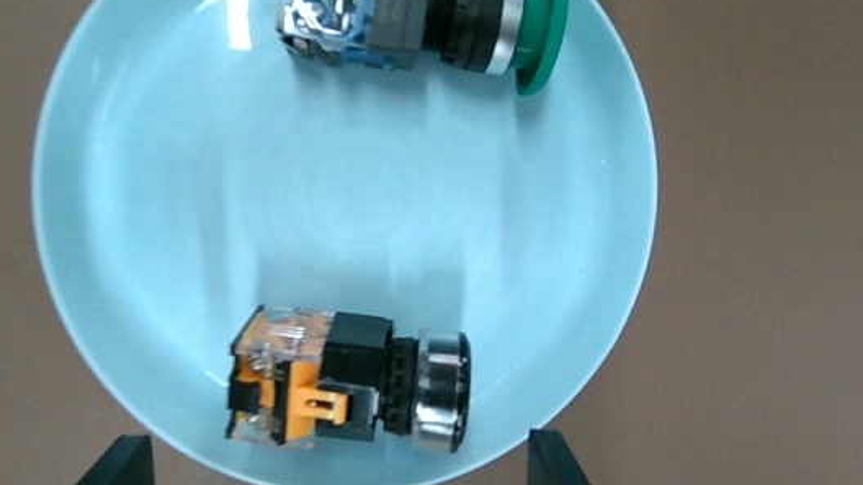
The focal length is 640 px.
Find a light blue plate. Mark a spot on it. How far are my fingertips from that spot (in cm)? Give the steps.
Where the fingertips would meet: pixel (344, 445), depth ≈ 16.4 cm
Light blue plate: pixel (221, 175), depth ≈ 19.8 cm
Forward = object depth - fingertip depth = 19.8 - 16.4 = 3.4 cm
Right of the fingertips ≈ -4.1 cm
Down from the fingertips ≈ -7.2 cm
Straight-line distance = √(forward² + right² + down²) = √(3.4² + (-4.1)² + (-7.2)²) = 9.0 cm
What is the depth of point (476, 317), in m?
0.209
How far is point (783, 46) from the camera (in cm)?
21.3
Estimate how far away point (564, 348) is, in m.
0.205
